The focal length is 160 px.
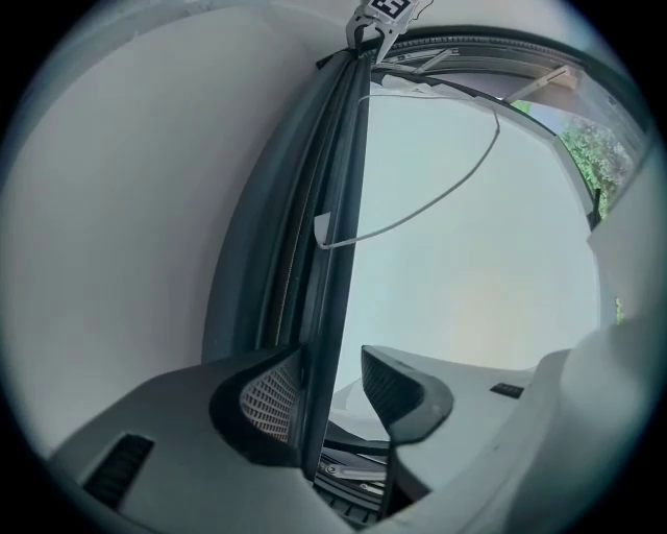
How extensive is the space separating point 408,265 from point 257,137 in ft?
1.05

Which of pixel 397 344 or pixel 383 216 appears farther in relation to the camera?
pixel 383 216

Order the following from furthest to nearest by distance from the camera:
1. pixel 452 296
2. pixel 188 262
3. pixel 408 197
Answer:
pixel 408 197 → pixel 452 296 → pixel 188 262

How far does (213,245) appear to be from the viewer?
0.18 meters

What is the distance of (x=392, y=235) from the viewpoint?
0.22 m

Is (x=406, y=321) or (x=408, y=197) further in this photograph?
(x=408, y=197)

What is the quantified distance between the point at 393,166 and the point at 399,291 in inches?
8.65

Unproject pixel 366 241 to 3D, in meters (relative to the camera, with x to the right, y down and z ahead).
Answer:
(0.045, -0.035, 0.218)

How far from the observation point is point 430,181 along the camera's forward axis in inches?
9.01

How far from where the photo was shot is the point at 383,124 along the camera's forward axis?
0.931 ft

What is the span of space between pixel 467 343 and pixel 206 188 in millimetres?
407

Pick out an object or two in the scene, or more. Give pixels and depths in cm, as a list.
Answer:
- insect screen (459,271): 19.2 cm

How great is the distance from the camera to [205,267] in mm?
170

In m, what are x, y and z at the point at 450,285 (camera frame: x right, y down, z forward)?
(0.162, 0.027, 0.189)

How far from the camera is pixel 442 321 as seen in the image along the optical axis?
0.586 feet

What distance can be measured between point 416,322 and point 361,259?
111mm

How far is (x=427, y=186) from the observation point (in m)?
0.23

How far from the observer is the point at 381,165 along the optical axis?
0.25m
